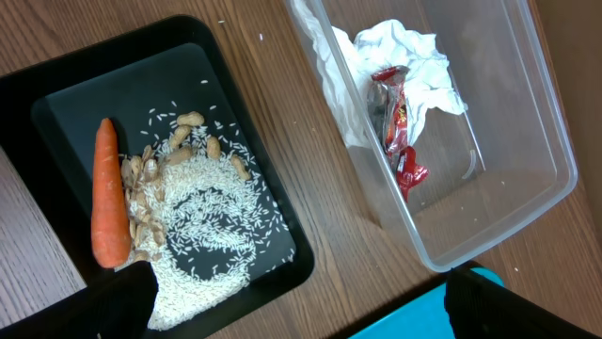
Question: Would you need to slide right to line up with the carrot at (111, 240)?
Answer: No

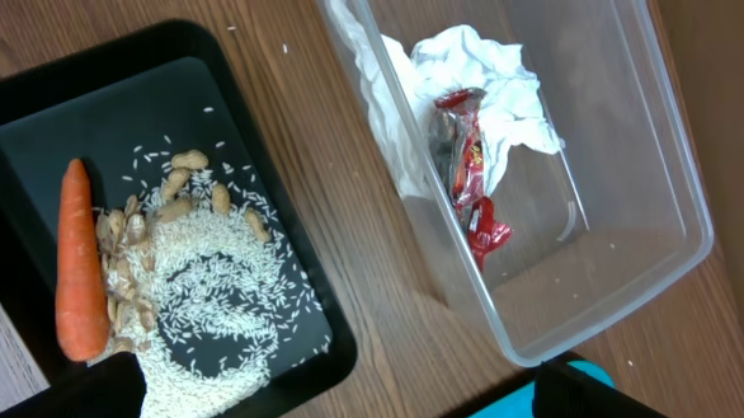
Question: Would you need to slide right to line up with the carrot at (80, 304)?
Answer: No

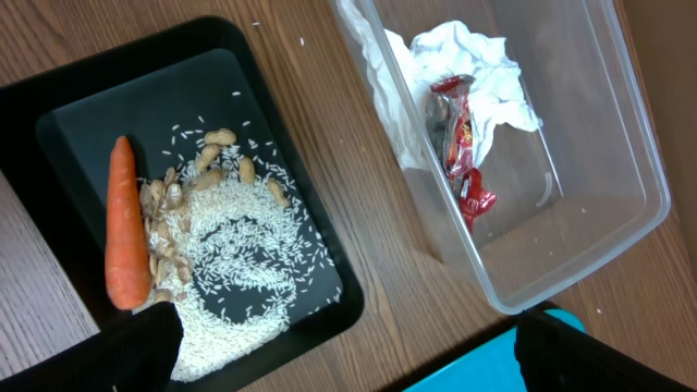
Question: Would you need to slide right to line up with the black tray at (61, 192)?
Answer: No

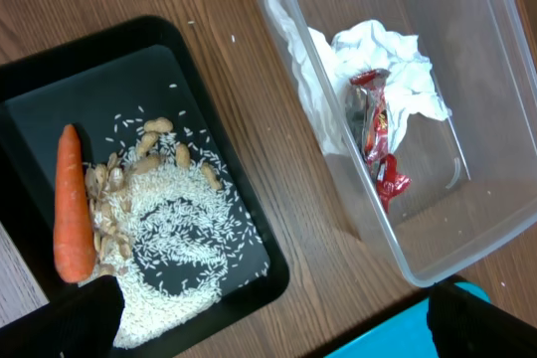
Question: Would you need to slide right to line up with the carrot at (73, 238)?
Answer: No

